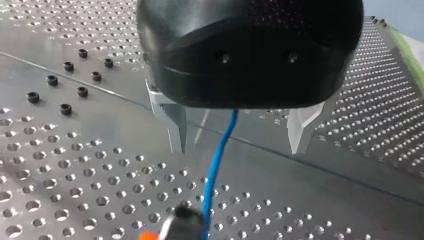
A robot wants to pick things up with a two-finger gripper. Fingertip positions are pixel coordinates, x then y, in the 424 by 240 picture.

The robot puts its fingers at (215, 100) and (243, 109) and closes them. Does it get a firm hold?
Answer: No

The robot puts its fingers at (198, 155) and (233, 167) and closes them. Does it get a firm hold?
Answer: Yes

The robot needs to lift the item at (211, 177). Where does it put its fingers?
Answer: [[198, 143], [239, 162]]

